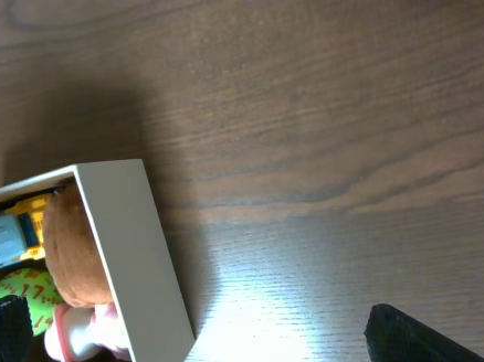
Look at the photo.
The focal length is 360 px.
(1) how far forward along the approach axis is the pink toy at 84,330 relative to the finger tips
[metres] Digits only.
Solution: 0.176
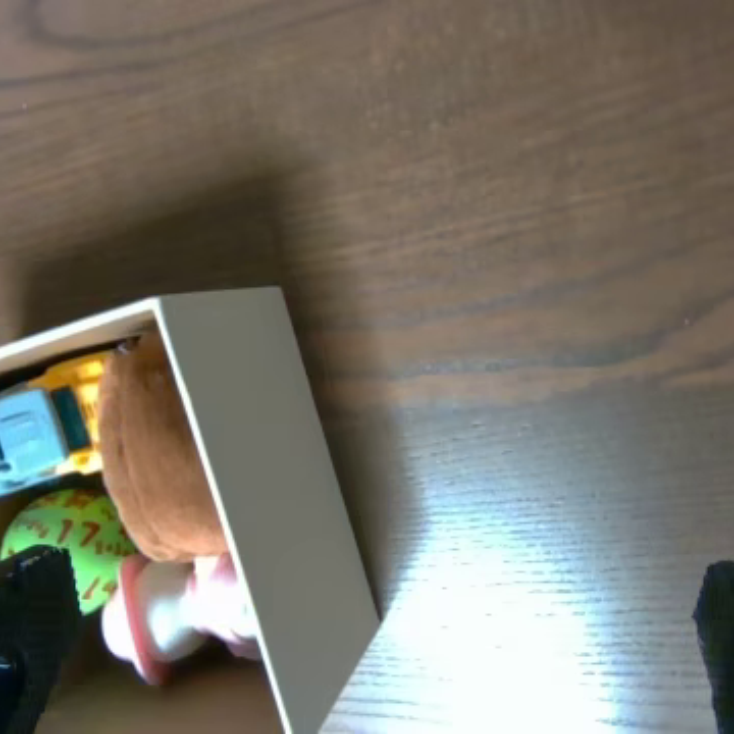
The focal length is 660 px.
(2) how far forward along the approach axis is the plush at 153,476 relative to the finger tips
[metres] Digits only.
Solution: 0.159
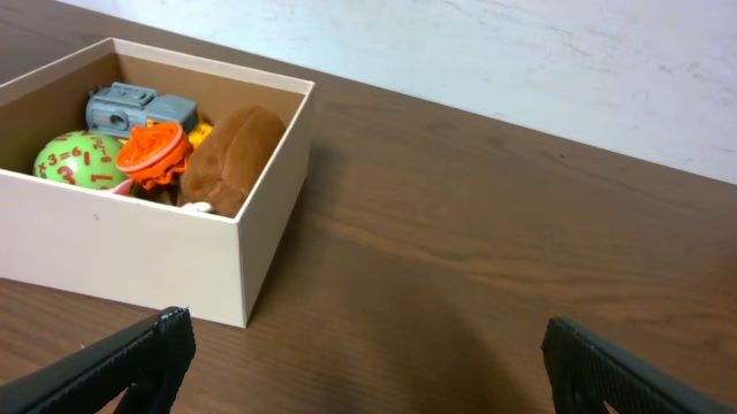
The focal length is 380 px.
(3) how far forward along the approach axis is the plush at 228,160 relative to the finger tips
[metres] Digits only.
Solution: 0.184
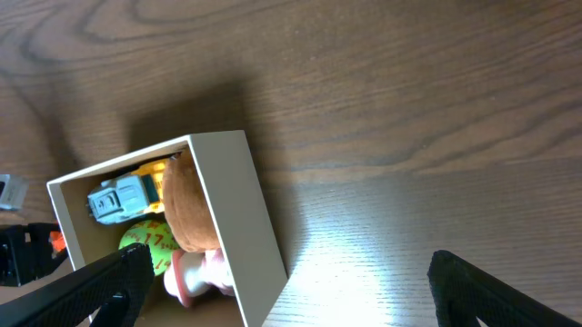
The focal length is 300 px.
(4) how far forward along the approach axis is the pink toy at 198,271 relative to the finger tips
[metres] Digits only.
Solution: 0.176
